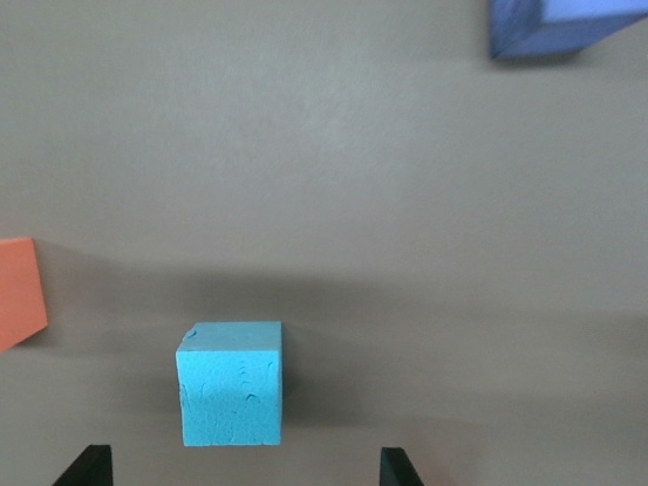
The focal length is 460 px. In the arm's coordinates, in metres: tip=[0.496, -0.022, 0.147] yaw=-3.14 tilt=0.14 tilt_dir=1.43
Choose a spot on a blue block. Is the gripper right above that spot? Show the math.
Blue block: pixel (230, 363)
Spot straight below the gripper: (261, 360)
Offset right in the image: about -0.018 m
Offset up in the image: about -0.002 m
Image right, in the arm's axes = (cos(yaw), sin(yaw)) = (cos(-3.14), sin(-3.14)) = (-1.000, -0.002)
Image up, in the arm's axes = (-sin(yaw), cos(yaw)) = (0.002, -1.000)
Move = offset right * image right + offset up * image up = -0.018 * (-1.000, -0.002) + (-0.002) * (0.002, -1.000) = (0.018, 0.002) m
New position = tip + move = (0.496, -0.022) + (0.018, 0.002) = (0.514, -0.020) m
Distance to move = sqrt(0.018^2 + 0.002^2) = 0.018 m
Lined up (within 0.02 m)? 0.018 < 0.02, so yes
